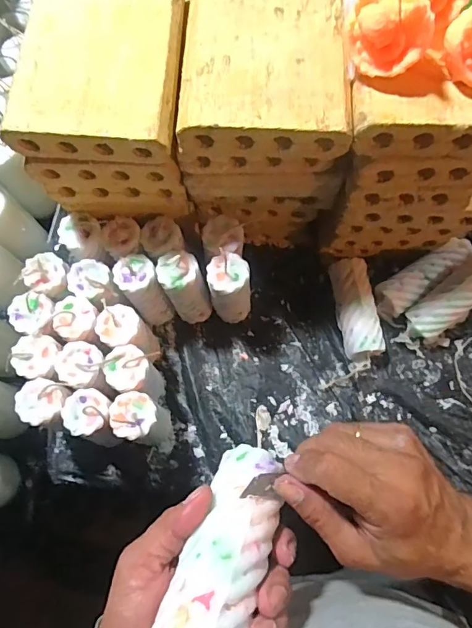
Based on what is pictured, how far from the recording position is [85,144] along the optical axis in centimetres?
45.1

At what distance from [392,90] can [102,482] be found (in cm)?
57.1

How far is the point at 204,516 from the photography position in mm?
293

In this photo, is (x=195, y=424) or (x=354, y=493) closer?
(x=354, y=493)

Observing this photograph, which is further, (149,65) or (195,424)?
(195,424)

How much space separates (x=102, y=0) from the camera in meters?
0.490

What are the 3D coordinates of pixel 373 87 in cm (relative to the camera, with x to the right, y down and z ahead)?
(12.5, -20.7, 41.9)

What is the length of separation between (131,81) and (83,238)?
204 mm

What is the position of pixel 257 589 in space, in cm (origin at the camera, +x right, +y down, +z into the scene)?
(1.3, 16.2, 27.1)

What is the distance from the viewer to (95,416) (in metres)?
0.510

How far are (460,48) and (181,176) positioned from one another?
28.8 centimetres

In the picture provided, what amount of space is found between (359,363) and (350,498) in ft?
1.274

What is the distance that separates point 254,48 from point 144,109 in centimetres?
12.1

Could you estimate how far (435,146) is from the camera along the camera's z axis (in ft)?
1.409

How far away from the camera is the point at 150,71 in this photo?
46.3 centimetres

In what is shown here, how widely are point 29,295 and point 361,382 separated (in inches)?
17.52

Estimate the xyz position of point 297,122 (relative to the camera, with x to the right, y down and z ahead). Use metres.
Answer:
(0.056, -0.173, 0.416)

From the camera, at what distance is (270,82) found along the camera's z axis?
428 mm

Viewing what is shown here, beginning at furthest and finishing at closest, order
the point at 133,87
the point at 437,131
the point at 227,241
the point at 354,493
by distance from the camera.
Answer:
1. the point at 227,241
2. the point at 133,87
3. the point at 437,131
4. the point at 354,493

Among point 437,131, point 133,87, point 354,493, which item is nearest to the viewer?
point 354,493

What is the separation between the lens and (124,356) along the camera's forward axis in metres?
0.533

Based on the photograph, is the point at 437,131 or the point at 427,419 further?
the point at 427,419

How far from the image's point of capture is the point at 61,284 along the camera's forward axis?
0.574 metres
